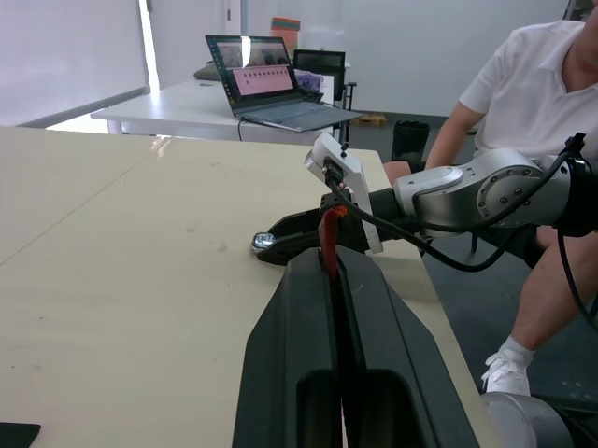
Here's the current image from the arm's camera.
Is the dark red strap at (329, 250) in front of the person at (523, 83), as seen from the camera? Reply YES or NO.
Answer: YES
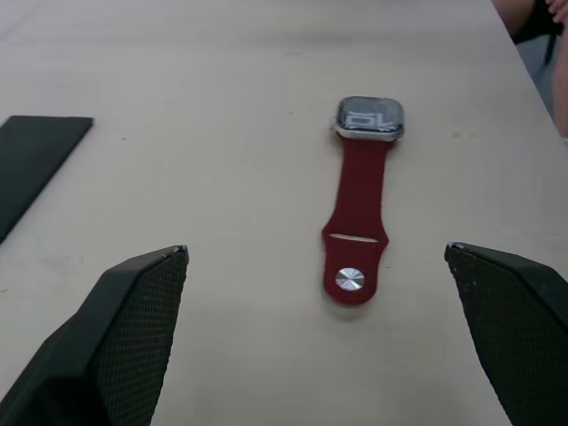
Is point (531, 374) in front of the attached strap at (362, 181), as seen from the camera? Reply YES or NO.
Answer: YES
